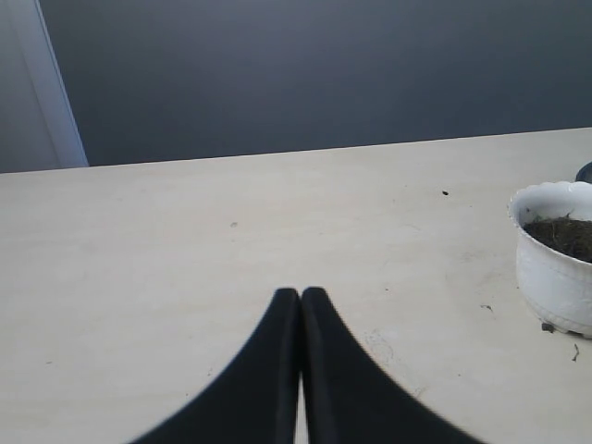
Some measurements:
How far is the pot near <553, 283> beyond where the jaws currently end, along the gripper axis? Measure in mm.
207 millimeters ahead.

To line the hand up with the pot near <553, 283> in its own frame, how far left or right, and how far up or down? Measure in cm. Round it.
It's 20 centimeters to the right and 11 centimeters down in the gripper's frame.

